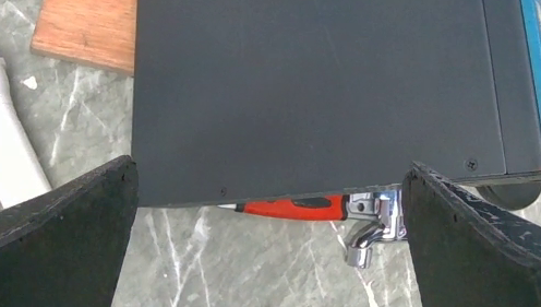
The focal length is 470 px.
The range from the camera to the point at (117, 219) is 135 millimeters.
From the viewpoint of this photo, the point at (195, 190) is 318 millimeters away.
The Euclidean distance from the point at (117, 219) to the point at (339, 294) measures 352 millimeters.
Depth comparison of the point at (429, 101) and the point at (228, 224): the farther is the point at (228, 224).
